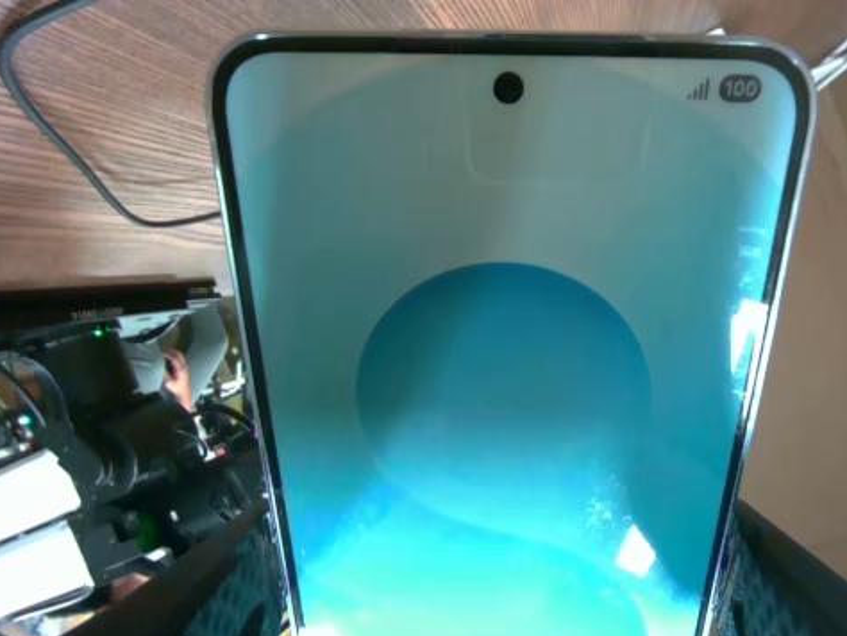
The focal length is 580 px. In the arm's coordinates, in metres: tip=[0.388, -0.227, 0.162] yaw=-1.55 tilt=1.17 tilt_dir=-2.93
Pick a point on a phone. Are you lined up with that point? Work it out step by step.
Phone: at (511, 197)
Going straight down, the gripper lands at: (501, 528)
Gap right in the image: about 0.021 m
Gap up in the image: about 0.024 m
Image right, in the arm's axes = (cos(yaw), sin(yaw)) = (cos(-1.55), sin(-1.55)) = (0.021, -1.000)
Image up, in the arm's axes = (-sin(yaw), cos(yaw)) = (1.000, 0.021)
Move = gap right * image right + gap up * image up = 0.021 * (0.021, -1.000) + 0.024 * (1.000, 0.021) = (0.024, -0.020) m
New position = tip + move = (0.388, -0.227) + (0.024, -0.020) = (0.412, -0.247) m
Length of the move = sqrt(0.024^2 + (-0.020)^2) = 0.031 m
Lined up (within 0.02 m)? 0.031 >= 0.02, so no
